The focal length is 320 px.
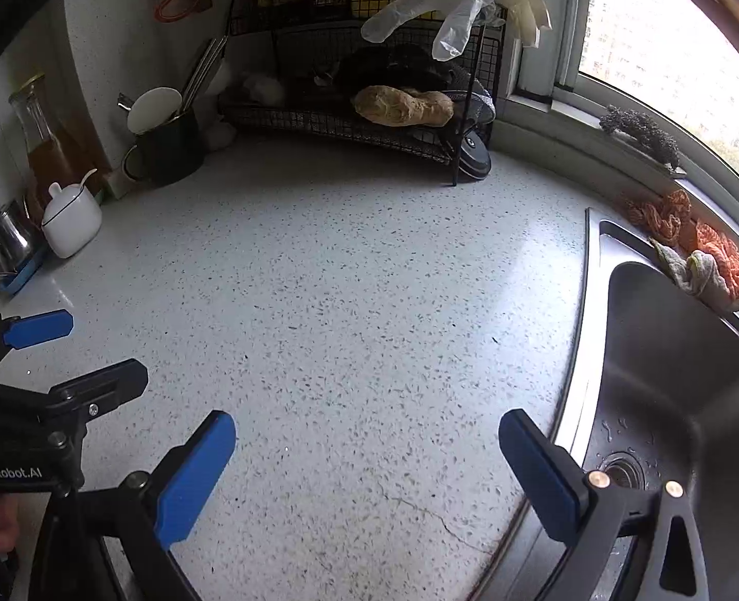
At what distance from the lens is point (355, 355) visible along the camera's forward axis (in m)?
0.184

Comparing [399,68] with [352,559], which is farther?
[399,68]

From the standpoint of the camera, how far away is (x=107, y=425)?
5.81 inches

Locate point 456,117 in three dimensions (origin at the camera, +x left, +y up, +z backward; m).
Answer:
(-0.087, 0.185, -0.269)

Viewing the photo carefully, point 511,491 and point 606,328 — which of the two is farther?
point 606,328

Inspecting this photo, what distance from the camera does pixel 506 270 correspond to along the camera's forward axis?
227mm

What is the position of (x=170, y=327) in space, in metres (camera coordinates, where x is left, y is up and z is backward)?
(0.147, -0.018, -0.198)

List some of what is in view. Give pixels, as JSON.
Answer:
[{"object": "sink", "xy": [674, 382]}]

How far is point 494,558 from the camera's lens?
10.7cm

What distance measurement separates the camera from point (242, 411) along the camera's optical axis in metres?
0.161

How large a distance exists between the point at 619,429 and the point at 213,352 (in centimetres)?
49.9

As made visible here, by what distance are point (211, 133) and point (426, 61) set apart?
0.311 meters

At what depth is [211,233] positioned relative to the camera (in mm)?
264

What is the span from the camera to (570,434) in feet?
0.472

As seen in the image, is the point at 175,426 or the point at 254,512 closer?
the point at 254,512

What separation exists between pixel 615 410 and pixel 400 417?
389 mm

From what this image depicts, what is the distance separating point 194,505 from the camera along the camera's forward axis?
0.065 meters

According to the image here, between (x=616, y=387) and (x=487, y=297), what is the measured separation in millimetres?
336
